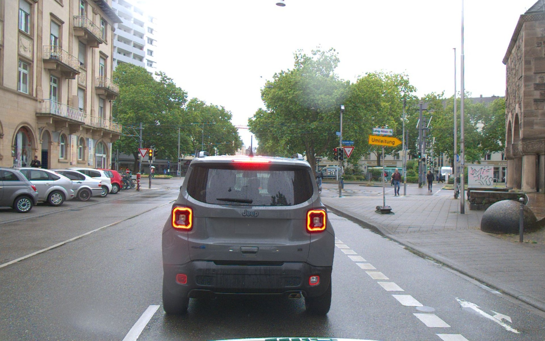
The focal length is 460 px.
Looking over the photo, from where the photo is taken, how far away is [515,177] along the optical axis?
19.5m

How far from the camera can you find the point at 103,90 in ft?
134

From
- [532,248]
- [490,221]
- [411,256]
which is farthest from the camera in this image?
[490,221]

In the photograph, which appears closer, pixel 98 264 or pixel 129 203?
pixel 98 264

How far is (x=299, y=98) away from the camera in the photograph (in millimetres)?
71125

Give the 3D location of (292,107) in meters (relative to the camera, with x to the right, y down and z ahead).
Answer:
(2.37, -8.88, 70.63)

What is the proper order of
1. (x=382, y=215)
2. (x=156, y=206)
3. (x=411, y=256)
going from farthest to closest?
(x=156, y=206) > (x=382, y=215) > (x=411, y=256)

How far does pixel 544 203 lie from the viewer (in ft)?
44.9

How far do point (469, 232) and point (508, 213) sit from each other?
3.32 ft

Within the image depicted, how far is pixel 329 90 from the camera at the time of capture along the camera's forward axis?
72215mm

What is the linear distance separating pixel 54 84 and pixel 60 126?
3.15 meters

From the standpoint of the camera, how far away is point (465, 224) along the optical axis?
41.7 ft

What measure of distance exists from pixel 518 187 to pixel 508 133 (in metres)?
3.50

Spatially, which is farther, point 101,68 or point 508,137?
point 101,68

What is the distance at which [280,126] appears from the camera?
72168 millimetres

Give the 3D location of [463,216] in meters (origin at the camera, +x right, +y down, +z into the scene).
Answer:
(5.97, 1.48, 14.64)

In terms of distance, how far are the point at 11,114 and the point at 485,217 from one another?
1020 inches

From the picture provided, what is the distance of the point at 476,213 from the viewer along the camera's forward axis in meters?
15.3

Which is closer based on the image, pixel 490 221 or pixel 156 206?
pixel 490 221

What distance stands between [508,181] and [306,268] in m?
20.8

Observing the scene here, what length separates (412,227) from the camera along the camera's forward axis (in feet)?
41.1

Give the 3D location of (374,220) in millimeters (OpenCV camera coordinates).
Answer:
(2984, 1541, 14012)

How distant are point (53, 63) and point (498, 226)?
1157 inches
